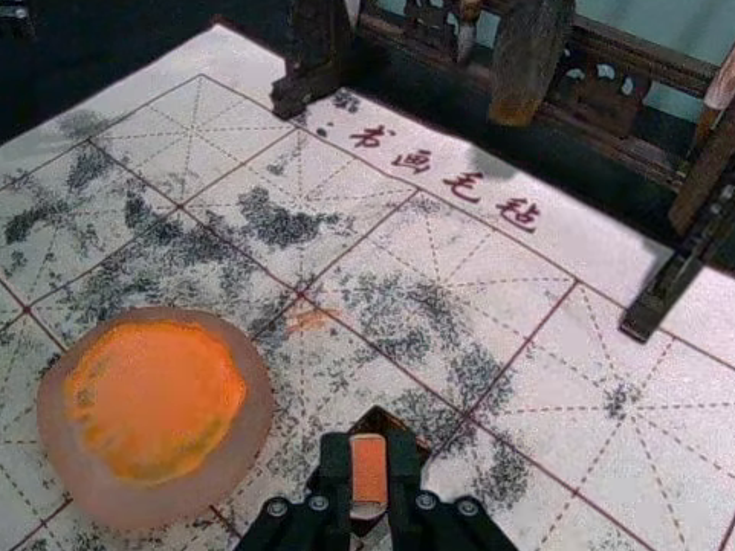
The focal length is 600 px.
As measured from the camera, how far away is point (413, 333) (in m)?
0.29

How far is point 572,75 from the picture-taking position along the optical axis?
290 millimetres

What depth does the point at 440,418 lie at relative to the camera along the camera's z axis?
0.26m

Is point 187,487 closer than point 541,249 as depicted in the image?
Yes

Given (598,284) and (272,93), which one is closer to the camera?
(598,284)

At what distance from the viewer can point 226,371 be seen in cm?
25.8

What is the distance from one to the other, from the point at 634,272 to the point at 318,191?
17.5 cm

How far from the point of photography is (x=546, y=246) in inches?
12.60

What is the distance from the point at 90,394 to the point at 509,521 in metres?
0.18

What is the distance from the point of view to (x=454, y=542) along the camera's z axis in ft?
0.44

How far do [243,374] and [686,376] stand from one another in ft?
0.64

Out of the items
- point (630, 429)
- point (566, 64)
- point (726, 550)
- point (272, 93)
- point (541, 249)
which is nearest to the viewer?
point (726, 550)

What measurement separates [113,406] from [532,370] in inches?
7.19

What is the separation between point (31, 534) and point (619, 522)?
0.23m

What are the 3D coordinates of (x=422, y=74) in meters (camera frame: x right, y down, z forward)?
(0.039, -0.142, 0.421)

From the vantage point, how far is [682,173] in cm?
27.3

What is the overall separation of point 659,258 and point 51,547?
30.8 cm

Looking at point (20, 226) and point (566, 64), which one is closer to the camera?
point (566, 64)

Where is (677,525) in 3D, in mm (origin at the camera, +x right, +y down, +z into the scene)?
(117, 95, 234)

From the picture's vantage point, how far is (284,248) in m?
0.32

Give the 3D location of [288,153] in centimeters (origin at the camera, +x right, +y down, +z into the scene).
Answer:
(-5.0, -7.6, 37.3)

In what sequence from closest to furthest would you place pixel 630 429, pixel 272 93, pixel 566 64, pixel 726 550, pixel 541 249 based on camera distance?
pixel 726 550, pixel 630 429, pixel 566 64, pixel 541 249, pixel 272 93

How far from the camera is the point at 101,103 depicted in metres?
0.41
